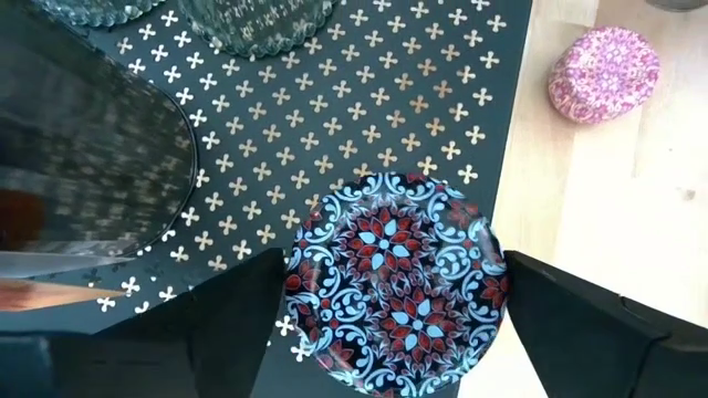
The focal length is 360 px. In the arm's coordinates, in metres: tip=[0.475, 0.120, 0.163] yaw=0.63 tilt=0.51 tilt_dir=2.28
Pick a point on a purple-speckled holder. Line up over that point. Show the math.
Purple-speckled holder: at (395, 281)
Where the gripper would land: (390, 264)
Offset right in the picture ≈ 0.001 m
Offset up in the picture ≈ -0.004 m
Picture right, in the arm's axes = (cos(yaw), sin(yaw)) = (cos(0.63), sin(0.63)) = (0.808, 0.589)
Picture up, in the arm's axes = (-sin(yaw), cos(yaw)) = (-0.589, 0.808)
Move = offset right * picture right + offset up * picture up = 0.001 * (0.808, 0.589) + (-0.004) * (-0.589, 0.808) = (0.003, -0.003) m
Target = tip + move = (0.475, 0.120) + (0.003, -0.003) = (0.478, 0.117) m
Length of the move = sqrt(0.003^2 + (-0.003)^2) = 0.004 m
Already lined up (within 0.02 m)? 0.004 < 0.02, so yes
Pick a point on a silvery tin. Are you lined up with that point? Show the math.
Silvery tin: at (90, 155)
Where the gripper would land: (390, 264)
Offset right in the picture ≈ -0.080 m
Offset up in the picture ≈ 0.028 m
Picture right, in the arm's axes = (cos(yaw), sin(yaw)) = (cos(0.63), sin(0.63)) = (0.808, 0.589)
Picture up, in the arm's axes = (-sin(yaw), cos(yaw)) = (-0.589, 0.808)
Move = offset right * picture right + offset up * picture up = -0.080 * (0.808, 0.589) + 0.028 * (-0.589, 0.808) = (-0.081, -0.024) m
Target = tip + move = (0.475, 0.120) + (-0.081, -0.024) = (0.394, 0.096) m
Length of the move = sqrt((-0.081)^2 + (-0.024)^2) = 0.084 m
Lined up (within 0.02 m)? 0.084 >= 0.02, so no
